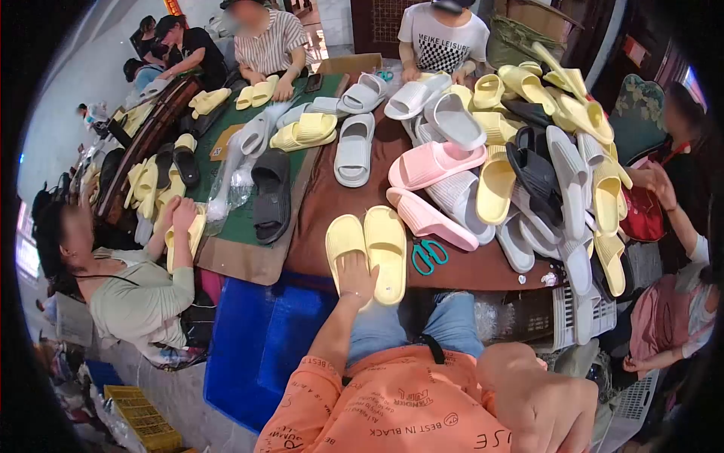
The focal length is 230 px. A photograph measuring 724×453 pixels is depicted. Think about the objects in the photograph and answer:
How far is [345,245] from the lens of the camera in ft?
1.887

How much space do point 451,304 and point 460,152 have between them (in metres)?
0.407

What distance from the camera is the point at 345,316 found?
0.431 metres

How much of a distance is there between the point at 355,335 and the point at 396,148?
0.579 m

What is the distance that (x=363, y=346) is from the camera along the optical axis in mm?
458

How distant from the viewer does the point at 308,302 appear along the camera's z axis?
996 mm

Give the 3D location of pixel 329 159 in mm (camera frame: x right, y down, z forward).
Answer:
(-141, -230, 736)

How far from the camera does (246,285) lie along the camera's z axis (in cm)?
76.7

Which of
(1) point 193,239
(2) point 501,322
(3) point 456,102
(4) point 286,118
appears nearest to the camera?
(3) point 456,102

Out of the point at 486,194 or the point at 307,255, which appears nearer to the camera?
the point at 486,194

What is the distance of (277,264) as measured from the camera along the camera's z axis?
59.1 cm

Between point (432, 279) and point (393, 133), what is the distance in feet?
1.612

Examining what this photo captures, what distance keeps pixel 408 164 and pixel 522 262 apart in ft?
1.335

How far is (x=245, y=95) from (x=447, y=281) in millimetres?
1227

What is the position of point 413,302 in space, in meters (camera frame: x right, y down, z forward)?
(0.191, 0.335, 1.035)

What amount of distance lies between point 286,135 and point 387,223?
468 millimetres

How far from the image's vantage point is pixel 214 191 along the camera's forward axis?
0.675 m

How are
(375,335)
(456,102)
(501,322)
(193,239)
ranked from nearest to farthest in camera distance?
1. (375,335)
2. (456,102)
3. (193,239)
4. (501,322)

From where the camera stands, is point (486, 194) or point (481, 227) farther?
point (481, 227)

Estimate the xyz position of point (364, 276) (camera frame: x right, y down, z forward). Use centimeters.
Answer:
(-1.8, 11.0, 54.7)

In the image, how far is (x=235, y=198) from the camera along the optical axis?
67.9 cm

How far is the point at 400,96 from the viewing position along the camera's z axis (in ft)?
2.116

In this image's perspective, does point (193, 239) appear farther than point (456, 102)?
Yes
